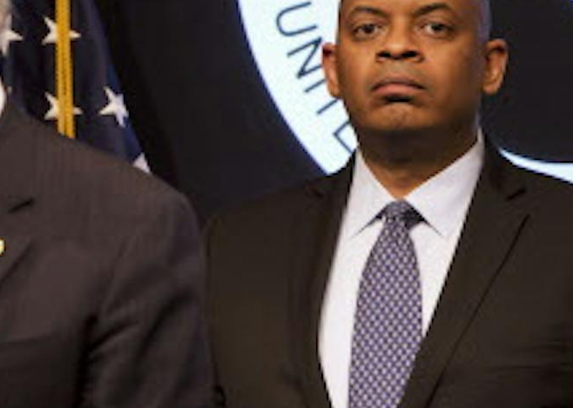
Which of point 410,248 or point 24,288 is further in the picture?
point 410,248

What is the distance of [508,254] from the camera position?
7127 millimetres

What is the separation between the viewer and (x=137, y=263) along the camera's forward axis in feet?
16.8

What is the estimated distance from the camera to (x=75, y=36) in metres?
9.70

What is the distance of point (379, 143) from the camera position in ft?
24.0

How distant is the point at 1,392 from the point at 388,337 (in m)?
2.16

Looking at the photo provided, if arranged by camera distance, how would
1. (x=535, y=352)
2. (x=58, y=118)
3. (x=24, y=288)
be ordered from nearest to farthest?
1. (x=24, y=288)
2. (x=535, y=352)
3. (x=58, y=118)

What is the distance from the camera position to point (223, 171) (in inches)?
400

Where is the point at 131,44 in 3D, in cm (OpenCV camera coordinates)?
(-34, -35, 1025)

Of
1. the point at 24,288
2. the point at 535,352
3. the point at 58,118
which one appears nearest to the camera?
the point at 24,288

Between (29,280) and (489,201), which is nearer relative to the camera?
(29,280)

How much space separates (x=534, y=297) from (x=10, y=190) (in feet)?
6.33

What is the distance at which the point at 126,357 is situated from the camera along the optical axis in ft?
16.5

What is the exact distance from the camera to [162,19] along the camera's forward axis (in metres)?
10.2

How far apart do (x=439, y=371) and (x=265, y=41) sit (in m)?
3.16

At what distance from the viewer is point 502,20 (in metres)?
9.80

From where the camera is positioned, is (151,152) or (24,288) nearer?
(24,288)

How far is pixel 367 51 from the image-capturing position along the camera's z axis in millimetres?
7362

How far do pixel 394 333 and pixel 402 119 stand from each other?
0.37 meters

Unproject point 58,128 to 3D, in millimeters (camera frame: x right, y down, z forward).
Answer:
(-465, -155, 9580)

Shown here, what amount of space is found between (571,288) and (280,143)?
3.08m

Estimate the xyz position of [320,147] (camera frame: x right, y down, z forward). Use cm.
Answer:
(7, -12, 992)

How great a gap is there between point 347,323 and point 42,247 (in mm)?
2078
